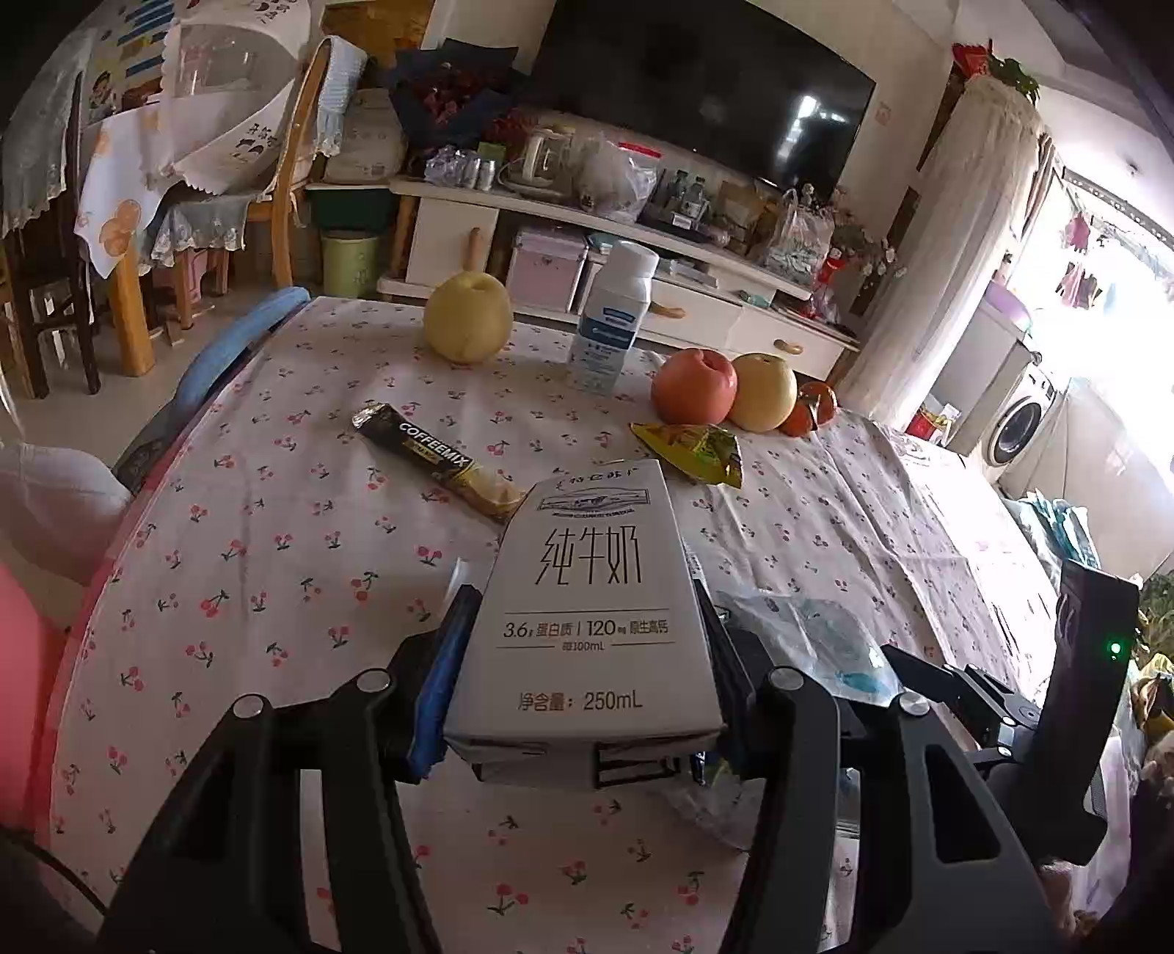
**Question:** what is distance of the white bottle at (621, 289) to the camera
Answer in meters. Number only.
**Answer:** 0.342

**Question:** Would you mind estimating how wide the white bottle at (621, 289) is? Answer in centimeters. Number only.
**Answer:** 4.9

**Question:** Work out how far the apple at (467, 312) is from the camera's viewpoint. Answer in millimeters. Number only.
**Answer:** 347

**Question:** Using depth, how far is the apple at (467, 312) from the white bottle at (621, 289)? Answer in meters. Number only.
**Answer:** 0.129

